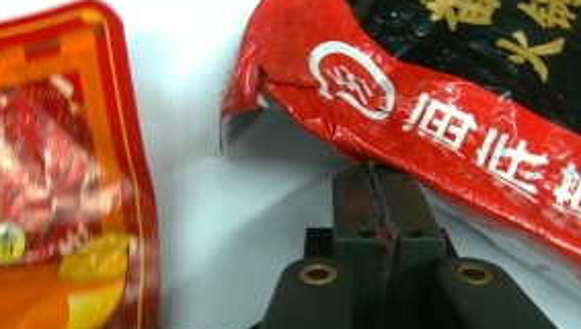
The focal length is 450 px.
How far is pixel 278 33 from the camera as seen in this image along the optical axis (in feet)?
0.31

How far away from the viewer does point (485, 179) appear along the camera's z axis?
10.0cm

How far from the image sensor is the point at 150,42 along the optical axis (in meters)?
0.14

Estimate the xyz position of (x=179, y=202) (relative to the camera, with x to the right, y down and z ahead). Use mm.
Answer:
(-30, 10, 123)

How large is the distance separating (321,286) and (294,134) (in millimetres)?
69

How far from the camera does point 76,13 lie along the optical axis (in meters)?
0.11

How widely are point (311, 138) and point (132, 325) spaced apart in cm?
6.7

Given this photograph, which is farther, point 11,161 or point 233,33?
point 233,33

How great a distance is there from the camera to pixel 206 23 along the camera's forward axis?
0.15m

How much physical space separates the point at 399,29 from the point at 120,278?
0.09 metres

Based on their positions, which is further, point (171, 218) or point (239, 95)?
point (171, 218)

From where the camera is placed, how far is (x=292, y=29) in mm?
97

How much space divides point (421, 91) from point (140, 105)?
0.269 feet

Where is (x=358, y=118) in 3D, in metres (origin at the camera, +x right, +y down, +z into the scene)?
(0.015, -0.010, 0.095)

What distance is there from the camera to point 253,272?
11.5 cm

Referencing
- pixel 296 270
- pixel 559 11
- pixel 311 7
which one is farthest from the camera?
pixel 559 11

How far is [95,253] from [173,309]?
0.02 m

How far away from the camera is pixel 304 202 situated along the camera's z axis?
0.12 metres

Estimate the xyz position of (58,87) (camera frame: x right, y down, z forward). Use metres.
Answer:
(-0.057, -0.019, 0.115)

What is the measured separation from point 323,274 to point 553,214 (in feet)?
0.21

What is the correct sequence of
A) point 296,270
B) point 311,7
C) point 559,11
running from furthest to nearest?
point 559,11
point 311,7
point 296,270

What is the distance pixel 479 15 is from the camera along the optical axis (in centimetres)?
12.6

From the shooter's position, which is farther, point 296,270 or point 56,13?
point 56,13
